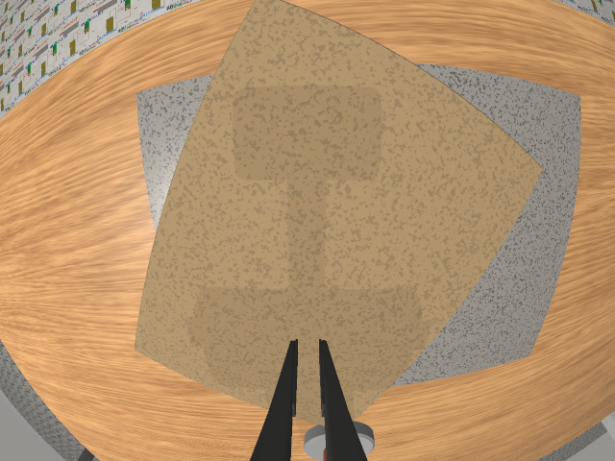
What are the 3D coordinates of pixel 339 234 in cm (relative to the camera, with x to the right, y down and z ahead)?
(1.4, 0.2, 12.2)

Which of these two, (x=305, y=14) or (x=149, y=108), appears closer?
(x=305, y=14)

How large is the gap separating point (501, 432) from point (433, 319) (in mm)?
437

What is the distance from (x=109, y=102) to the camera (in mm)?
177

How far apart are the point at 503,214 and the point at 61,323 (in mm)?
460

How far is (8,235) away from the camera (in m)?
0.222

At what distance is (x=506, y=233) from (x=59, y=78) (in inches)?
14.42

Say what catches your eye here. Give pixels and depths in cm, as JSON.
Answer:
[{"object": "box", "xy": [323, 214], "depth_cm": 11.9}]

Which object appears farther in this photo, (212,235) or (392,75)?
(212,235)

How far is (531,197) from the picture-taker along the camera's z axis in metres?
0.193

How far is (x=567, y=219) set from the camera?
0.648ft

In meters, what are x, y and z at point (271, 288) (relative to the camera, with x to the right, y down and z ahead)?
(-0.017, 0.027, 0.131)

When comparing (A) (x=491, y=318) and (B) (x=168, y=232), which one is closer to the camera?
(B) (x=168, y=232)

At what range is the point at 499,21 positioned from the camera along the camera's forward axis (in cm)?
14.7

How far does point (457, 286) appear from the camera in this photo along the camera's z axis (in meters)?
0.129

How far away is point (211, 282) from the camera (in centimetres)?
13.2

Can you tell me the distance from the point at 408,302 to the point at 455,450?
1.412ft

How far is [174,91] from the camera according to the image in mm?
176
